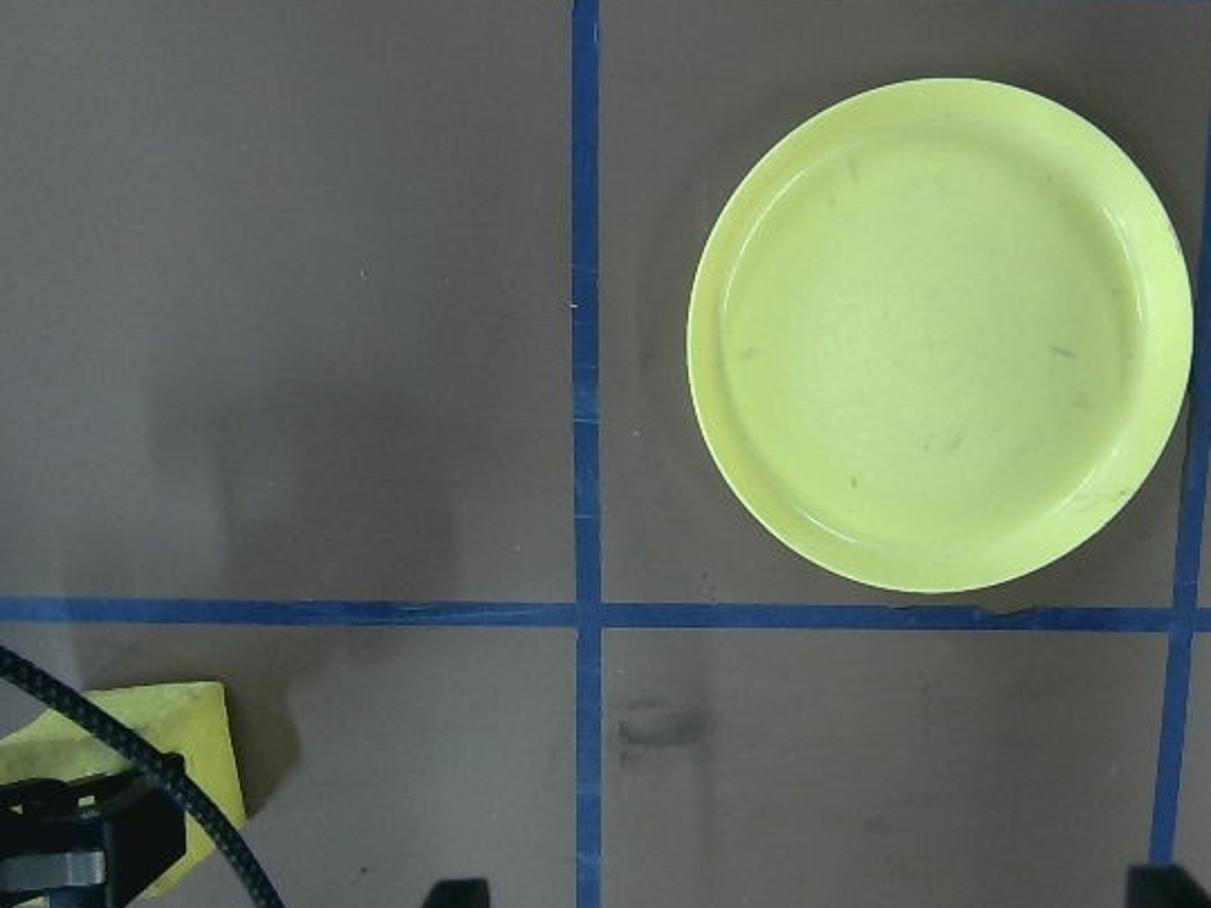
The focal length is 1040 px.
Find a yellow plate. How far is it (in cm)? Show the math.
Position in the image: (938, 317)
Edge pixels: (939, 79), (939, 590)
Size in pixels = 590 - 79 = 511 px
Actual size ≈ 18.8 cm
Distance = focal length * actual size / size in pixels = 1040 * 18.8 / 511 = 38.3 cm
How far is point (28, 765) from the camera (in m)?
0.339
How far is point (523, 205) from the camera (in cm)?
38.8
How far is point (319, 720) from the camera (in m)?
0.419
